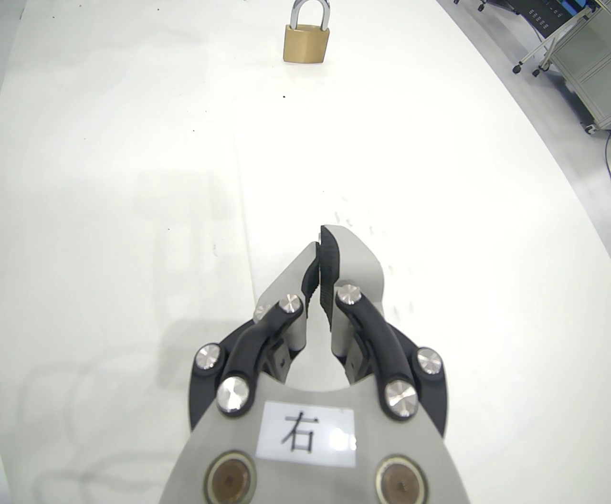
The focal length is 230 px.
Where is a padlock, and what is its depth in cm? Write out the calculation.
Location: (306, 42)
Edge pixels: (285, 29), (329, 32)
Apparent size = sqrt((329 - 285)^2 + (32 - 29)^2) = 44 px
Real size: about 4.4 cm
Depth = focal length * real size / apparent size = 230 * 4.4 / 44 = 23.0 cm
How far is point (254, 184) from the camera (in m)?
0.186
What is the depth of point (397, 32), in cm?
30.4
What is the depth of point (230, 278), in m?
0.159
